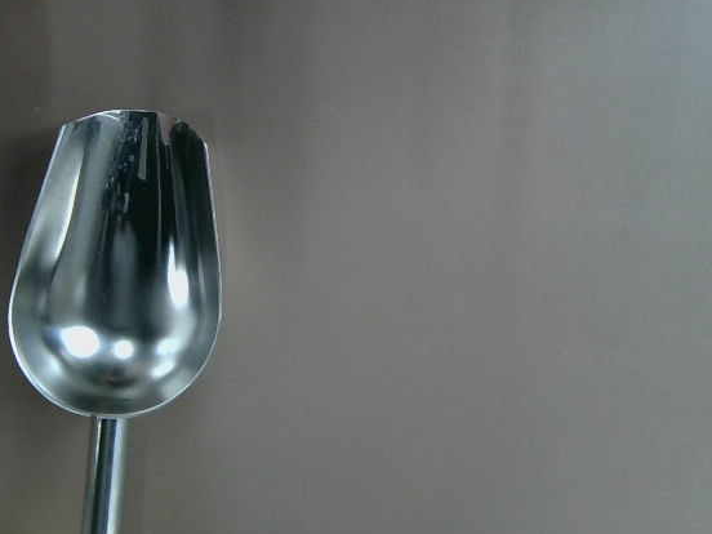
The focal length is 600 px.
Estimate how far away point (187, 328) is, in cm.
29.4
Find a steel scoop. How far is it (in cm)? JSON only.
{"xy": [115, 314], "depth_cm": 28.9}
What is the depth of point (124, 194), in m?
0.292
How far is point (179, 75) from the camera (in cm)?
30.8
